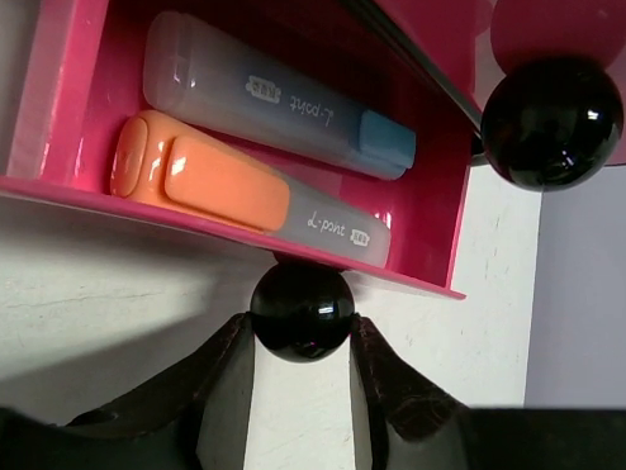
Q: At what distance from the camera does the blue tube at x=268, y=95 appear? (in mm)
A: Approx. 131mm
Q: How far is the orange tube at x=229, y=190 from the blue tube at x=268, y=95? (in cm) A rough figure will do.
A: Approx. 3cm
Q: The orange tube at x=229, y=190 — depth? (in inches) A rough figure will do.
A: Approx. 5in
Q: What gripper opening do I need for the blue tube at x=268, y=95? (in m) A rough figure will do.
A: Approx. 0.02m
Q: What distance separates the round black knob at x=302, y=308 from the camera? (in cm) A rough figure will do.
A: Approx. 13cm
